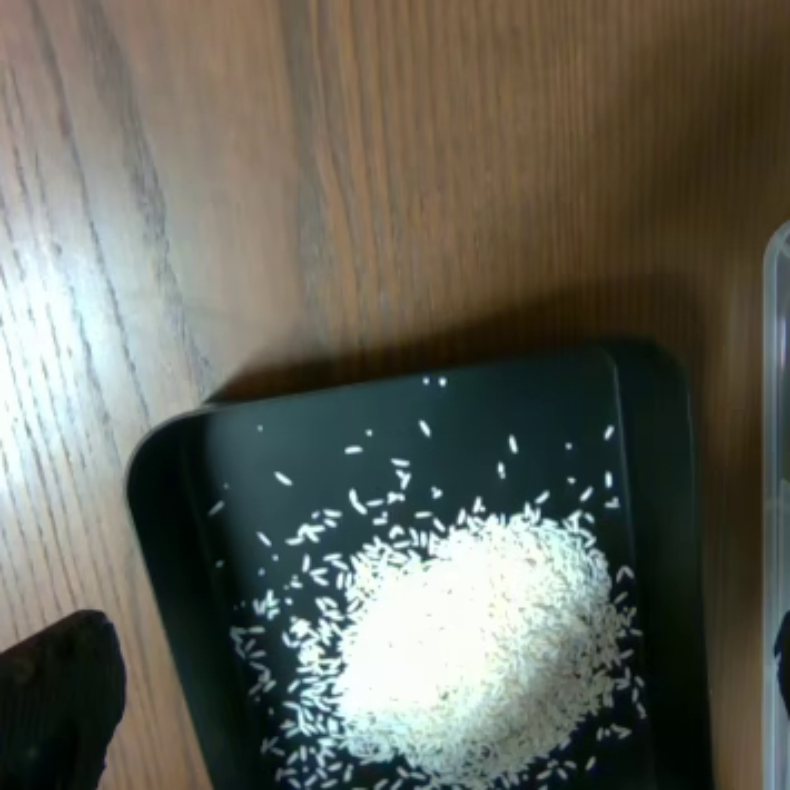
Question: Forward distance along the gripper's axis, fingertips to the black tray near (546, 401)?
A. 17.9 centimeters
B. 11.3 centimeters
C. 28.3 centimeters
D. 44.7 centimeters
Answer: A. 17.9 centimeters

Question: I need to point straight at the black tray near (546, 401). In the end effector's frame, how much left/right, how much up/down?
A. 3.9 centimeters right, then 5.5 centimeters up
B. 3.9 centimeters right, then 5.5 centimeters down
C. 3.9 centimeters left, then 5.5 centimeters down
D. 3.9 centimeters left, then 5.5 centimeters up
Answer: B. 3.9 centimeters right, then 5.5 centimeters down

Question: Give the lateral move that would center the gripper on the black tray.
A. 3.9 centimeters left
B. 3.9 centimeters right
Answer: B. 3.9 centimeters right

